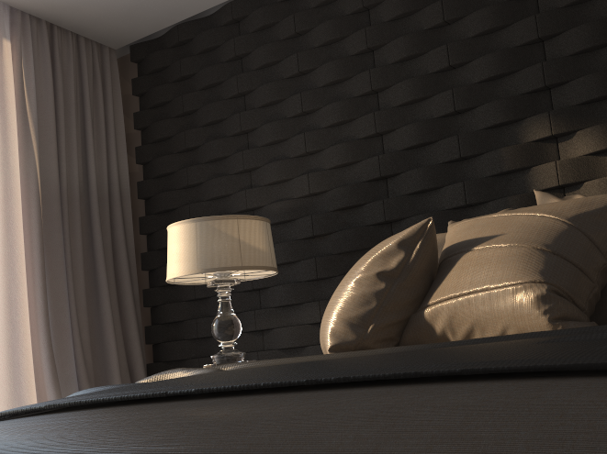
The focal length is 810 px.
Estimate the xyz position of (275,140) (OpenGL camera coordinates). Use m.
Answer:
(-0.13, 0.42, -3.94)

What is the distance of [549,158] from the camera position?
308 centimetres

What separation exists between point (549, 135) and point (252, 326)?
1709 mm

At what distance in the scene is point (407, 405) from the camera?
1.05 m

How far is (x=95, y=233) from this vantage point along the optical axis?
169 inches

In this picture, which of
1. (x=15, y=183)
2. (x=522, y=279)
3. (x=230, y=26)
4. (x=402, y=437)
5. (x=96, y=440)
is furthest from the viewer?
(x=230, y=26)

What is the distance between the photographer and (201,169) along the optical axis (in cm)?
427

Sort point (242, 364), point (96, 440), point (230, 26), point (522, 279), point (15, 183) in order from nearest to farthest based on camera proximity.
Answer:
point (96, 440)
point (522, 279)
point (242, 364)
point (15, 183)
point (230, 26)

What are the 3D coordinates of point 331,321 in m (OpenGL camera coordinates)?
(0.08, -0.26, -2.24)

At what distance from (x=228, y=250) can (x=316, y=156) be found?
809 millimetres

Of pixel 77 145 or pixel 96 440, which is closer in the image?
pixel 96 440

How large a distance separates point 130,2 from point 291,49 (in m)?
0.88

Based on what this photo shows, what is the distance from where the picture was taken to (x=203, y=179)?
14.0 ft

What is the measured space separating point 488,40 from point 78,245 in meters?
2.30

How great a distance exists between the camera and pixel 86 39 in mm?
4604

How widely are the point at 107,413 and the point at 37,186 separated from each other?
2.73 metres

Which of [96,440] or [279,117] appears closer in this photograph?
[96,440]

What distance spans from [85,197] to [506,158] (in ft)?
7.62

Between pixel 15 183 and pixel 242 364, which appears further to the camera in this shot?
pixel 15 183

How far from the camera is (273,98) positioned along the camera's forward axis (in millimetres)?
3964

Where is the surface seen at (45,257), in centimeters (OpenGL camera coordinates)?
(-125, -15, -405)

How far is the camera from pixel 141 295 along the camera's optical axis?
4.60m

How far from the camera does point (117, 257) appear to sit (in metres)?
4.46
